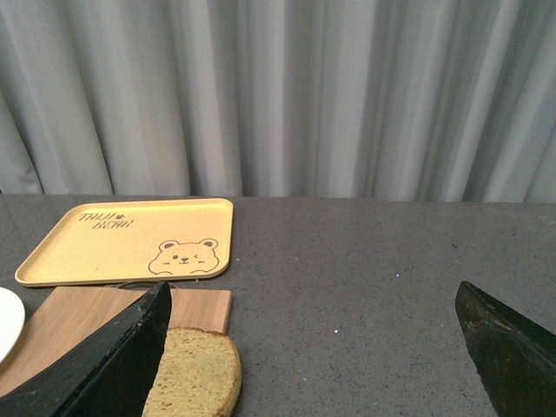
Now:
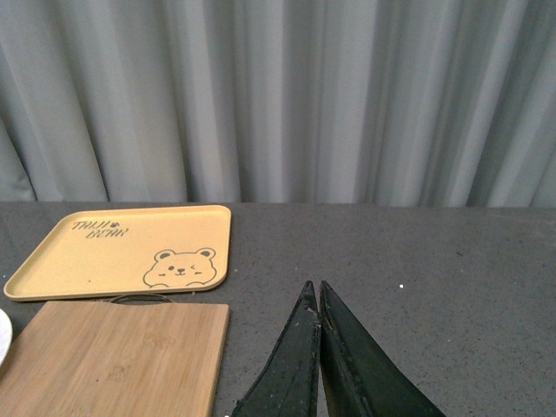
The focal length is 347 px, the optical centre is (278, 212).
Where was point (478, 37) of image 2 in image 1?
[473, 36]
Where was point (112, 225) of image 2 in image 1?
[117, 217]
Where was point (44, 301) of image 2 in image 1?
[54, 287]
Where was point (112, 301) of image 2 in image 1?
[119, 286]
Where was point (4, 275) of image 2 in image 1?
[15, 263]
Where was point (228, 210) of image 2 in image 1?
[230, 203]
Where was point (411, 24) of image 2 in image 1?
[408, 23]
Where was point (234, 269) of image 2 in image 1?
[236, 259]
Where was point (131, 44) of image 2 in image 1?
[138, 41]
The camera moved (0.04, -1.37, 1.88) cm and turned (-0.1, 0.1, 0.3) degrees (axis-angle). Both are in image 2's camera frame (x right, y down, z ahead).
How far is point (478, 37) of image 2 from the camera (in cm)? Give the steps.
In image 1: (473, 36)
Lens distortion: small
Without the rotation = (473, 36) rotated by (0.1, -0.1, -0.3) degrees = (471, 34)
Shift in x = 471 − 478 = -7 px, too small to triangulate
Depth ≈ 56.7 cm
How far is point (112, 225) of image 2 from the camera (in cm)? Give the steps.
In image 1: (117, 217)
Lens distortion: small
Without the rotation = (117, 217) rotated by (0.1, -0.1, -0.3) degrees = (116, 217)
Shift in y = 217 − 225 = -8 px, too small to triangulate
Depth ≈ 63.5 cm
